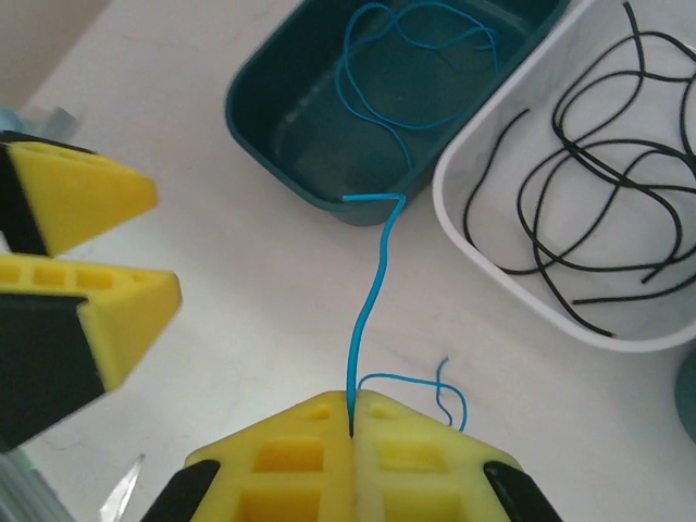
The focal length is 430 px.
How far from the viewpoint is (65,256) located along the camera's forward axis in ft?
1.30

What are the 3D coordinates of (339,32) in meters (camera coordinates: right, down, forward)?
(-0.005, -0.192, 0.357)

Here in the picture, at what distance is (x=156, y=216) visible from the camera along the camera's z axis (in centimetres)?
38.4

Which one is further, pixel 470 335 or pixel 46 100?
pixel 46 100

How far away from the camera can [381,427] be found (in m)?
0.07

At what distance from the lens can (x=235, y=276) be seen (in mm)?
348

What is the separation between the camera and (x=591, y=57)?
0.31 metres

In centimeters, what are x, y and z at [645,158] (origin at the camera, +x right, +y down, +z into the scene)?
(20.6, -7.1, 29.2)

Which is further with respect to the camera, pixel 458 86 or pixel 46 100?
pixel 46 100

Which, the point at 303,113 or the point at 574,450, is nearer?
the point at 574,450

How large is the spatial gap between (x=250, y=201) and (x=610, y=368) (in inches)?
11.43

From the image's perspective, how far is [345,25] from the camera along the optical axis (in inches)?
14.05

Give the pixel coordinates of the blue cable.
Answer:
(373,290)

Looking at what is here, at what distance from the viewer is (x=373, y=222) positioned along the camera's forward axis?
0.31 m

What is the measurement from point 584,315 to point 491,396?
0.262 feet

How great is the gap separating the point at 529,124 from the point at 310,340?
0.23 meters

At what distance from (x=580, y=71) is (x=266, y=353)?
31.2cm

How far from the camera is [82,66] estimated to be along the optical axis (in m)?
0.46
